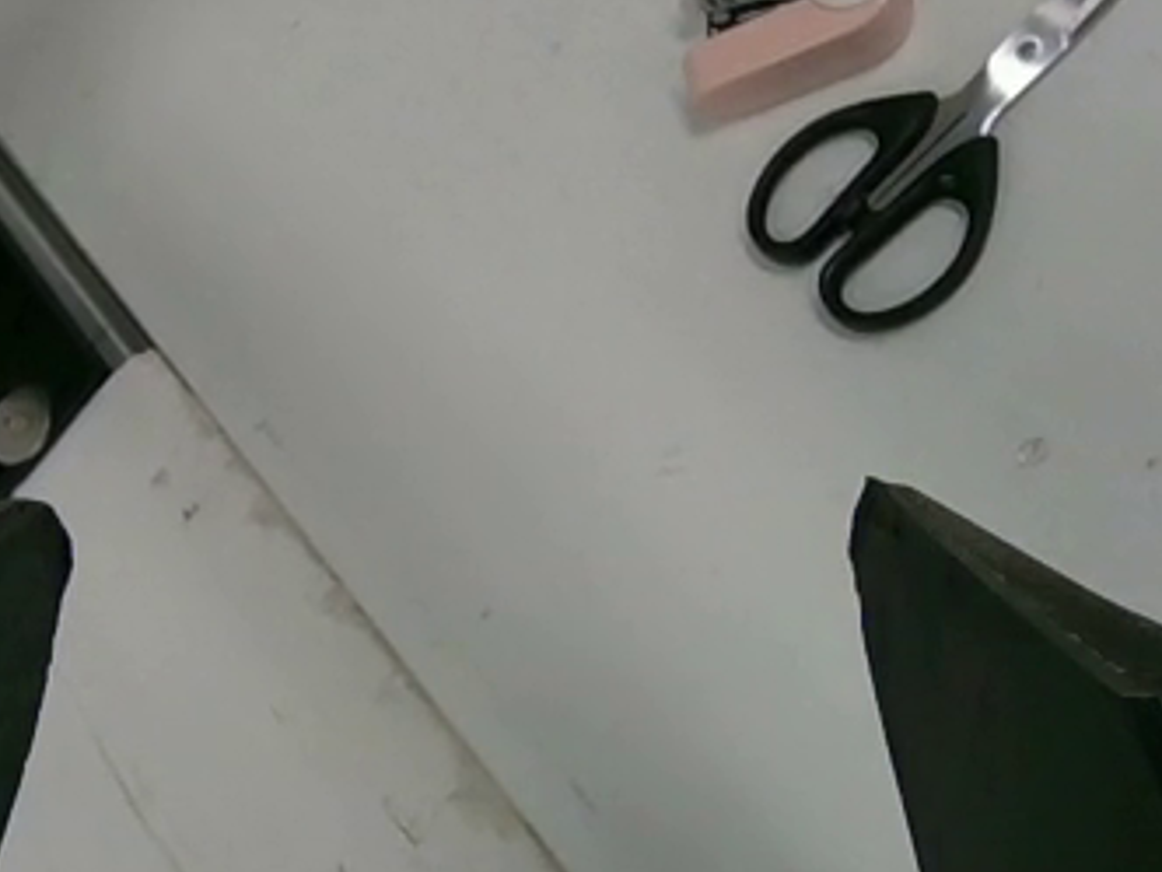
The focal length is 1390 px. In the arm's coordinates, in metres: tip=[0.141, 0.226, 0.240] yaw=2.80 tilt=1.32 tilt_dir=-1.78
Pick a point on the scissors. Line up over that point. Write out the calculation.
Scissors: pixel (929, 138)
Spot straight below the gripper: (926, 750)
Gap right in the image ≈ 0.023 m
Gap up in the image ≈ 0.155 m
Image right, in the arm's axes = (cos(yaw), sin(yaw)) = (cos(2.80), sin(2.80)) = (-0.942, 0.335)
Image up, in the arm's axes = (-sin(yaw), cos(yaw)) = (-0.335, -0.942)
Move = gap right × image right + gap up × image up = 0.023 × (-0.942, 0.335) + 0.155 × (-0.335, -0.942) = (-0.074, -0.138) m
Goal = tip + move = (0.141, 0.226) + (-0.074, -0.138) = (0.067, 0.088) m
Distance to move = √((-0.074)² + (-0.138)²) = 0.157 m
Lined up before the move (within 0.02 m)? 0.157 ≥ 0.02, so no
